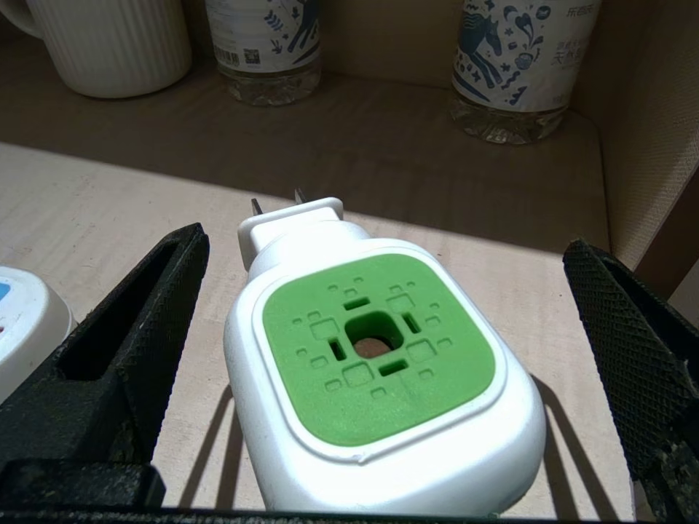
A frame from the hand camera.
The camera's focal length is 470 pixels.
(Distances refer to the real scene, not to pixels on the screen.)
The Euclidean distance from the spot at [175, 431] to the spot at [454, 337] measures 0.124 m.
The distance separating the spot at [382, 61] and the spot at [511, 444] is roughly 0.307 m.
In the comparison between the spot at [382, 61] and the spot at [511, 444], the closer to the camera is the spot at [511, 444].
When the spot at [42, 225] and the spot at [153, 49] are compared by distance to the camera, the closer is the spot at [42, 225].
The distance from the camera to the spot at [140, 65] is 0.312 m.
Relative to the camera, the spot at [454, 337] sits at a depth of 0.084 m.
